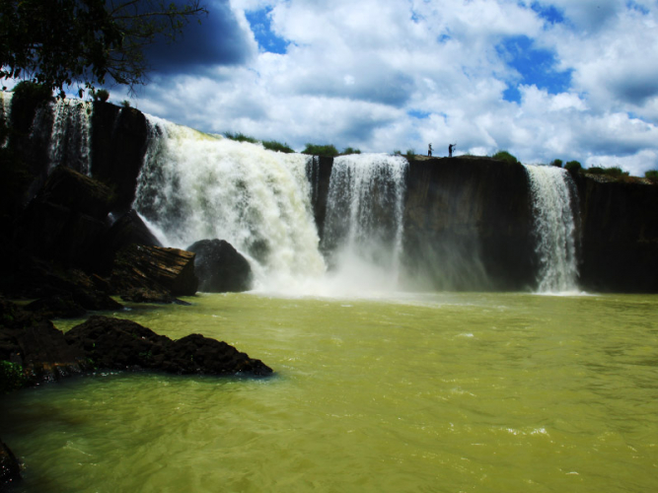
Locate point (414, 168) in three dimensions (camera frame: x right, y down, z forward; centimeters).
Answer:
(475, -433, 2686)

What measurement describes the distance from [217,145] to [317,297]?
34.2ft

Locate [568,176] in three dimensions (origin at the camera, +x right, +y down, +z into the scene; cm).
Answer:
(1375, -399, 2761)

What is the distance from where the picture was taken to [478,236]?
1118 inches

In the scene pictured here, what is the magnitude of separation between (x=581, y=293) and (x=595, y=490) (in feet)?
85.4

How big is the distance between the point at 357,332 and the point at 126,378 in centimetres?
483

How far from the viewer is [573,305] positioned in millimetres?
18294

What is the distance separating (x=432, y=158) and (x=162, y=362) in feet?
74.2

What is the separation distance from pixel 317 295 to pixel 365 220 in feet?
30.6

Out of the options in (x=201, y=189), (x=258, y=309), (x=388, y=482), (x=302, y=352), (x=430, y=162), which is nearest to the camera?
(x=388, y=482)

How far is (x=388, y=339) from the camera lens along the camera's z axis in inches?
360

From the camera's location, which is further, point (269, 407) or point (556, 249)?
point (556, 249)

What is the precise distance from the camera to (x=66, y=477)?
3519 mm

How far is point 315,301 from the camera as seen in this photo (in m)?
16.0

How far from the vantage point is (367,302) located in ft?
54.9

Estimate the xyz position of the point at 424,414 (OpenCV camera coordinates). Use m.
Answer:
(0.99, 1.73, 5.00)

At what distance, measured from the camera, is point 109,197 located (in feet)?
54.8

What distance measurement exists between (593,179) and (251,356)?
26.9 meters

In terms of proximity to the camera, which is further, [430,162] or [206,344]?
[430,162]

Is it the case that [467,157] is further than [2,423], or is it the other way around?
[467,157]

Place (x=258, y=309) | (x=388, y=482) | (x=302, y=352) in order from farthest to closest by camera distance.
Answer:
(x=258, y=309)
(x=302, y=352)
(x=388, y=482)

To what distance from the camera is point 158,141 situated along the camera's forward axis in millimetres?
22569

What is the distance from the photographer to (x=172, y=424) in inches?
182
